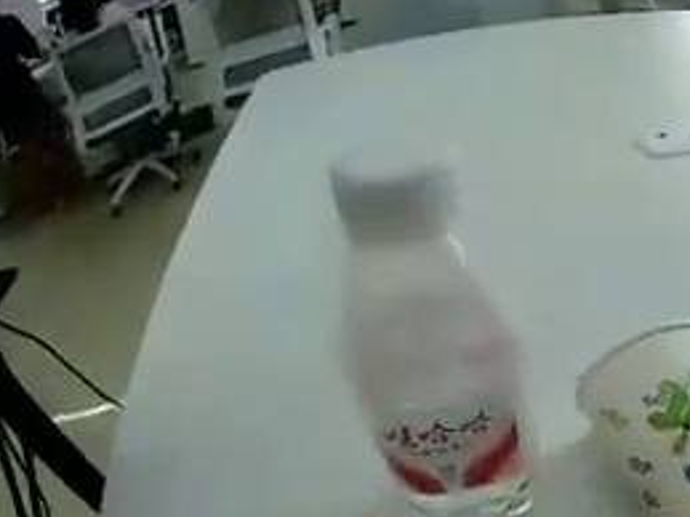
**Check whether the distance from the camera to the surface at 430,377 is below 8.6 cm. (Y/N)**
N.

**If I'm looking through this camera, how far away is the surface at 195,102 (centimetres)? Leave out the unit.**
421.5

**Please determine how far apart the surface at 558,94 and the surface at 206,81 are. I need it in centimetres. Leave out the unit.**
453.6

**Range to the surface at 606,385 (centimetres)? Leave out the unit.**
20.6

**depth from camera for the surface at 230,281
I need it in centimetres. Leave out the unit.**
45.6

**For this image, determine the depth of the surface at 123,57. I need it in centimetres. Leave out the unit.**
241.0

